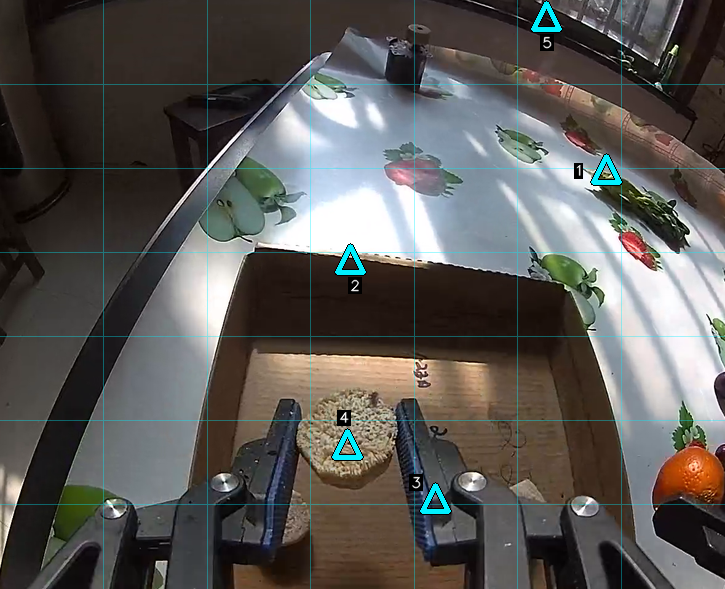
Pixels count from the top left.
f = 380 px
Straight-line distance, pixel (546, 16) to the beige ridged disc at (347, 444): 142.3 centimeters.
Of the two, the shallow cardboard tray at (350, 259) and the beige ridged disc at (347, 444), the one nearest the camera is the beige ridged disc.
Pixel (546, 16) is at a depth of 90.8 centimeters.
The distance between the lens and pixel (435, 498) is 7.3 centimeters.
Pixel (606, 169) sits 46.5 centimeters from the camera.
